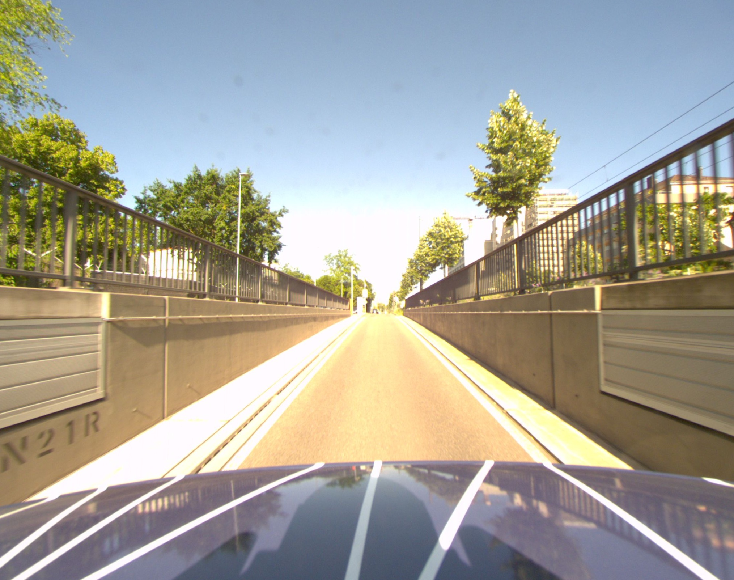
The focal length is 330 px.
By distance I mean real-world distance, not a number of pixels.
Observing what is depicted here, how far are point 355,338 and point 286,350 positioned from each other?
407 centimetres

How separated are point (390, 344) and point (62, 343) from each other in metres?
9.06

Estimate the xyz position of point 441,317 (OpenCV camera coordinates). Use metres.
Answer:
(2.64, 0.98, 11.46)

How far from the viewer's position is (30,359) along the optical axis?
267cm

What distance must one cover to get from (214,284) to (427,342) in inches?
285

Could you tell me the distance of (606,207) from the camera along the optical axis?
10.9 feet

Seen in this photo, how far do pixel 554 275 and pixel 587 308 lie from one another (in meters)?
1.16

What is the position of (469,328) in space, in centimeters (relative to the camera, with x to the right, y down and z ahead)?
(250, 94, 788)

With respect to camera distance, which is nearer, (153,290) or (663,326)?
(663,326)

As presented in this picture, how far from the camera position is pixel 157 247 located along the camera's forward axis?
4558 mm

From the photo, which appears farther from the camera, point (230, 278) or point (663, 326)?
point (230, 278)

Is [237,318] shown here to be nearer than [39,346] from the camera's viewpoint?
No

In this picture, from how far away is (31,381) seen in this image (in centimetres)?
268

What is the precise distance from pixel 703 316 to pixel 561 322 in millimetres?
1659

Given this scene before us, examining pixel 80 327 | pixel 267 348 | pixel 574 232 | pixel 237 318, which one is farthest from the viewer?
pixel 267 348

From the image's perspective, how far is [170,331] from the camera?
4.32m

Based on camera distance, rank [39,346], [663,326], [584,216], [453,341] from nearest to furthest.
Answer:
1. [663,326]
2. [39,346]
3. [584,216]
4. [453,341]

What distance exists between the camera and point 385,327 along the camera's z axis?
56.7 feet

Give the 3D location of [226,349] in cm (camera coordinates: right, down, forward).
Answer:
(-246, 104, 585)

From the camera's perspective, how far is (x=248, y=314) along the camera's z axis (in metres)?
6.88

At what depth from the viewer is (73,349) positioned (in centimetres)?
302

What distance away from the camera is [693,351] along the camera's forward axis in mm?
2148

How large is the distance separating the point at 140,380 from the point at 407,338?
9588 mm
